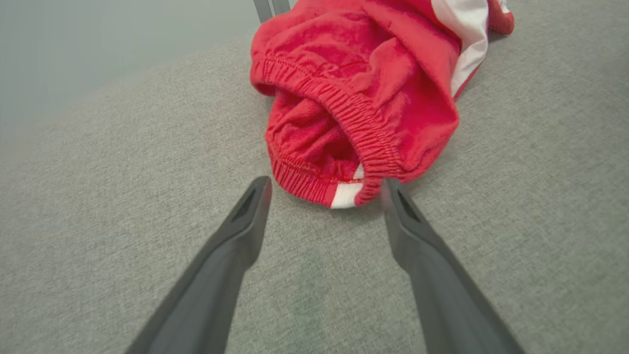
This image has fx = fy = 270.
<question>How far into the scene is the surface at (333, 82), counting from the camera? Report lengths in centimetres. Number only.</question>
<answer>14.9</answer>
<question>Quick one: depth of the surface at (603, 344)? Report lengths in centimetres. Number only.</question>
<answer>10.2</answer>
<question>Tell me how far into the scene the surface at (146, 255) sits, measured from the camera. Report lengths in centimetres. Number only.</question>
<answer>15.3</answer>
